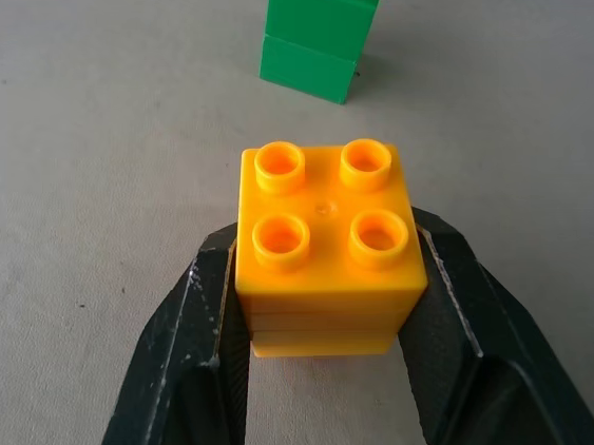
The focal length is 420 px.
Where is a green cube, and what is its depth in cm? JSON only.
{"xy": [320, 74], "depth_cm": 13.9}
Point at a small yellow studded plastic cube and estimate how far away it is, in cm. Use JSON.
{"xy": [329, 271], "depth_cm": 7.1}
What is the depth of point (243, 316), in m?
0.080
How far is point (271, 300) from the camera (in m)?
0.073
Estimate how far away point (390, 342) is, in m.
0.082
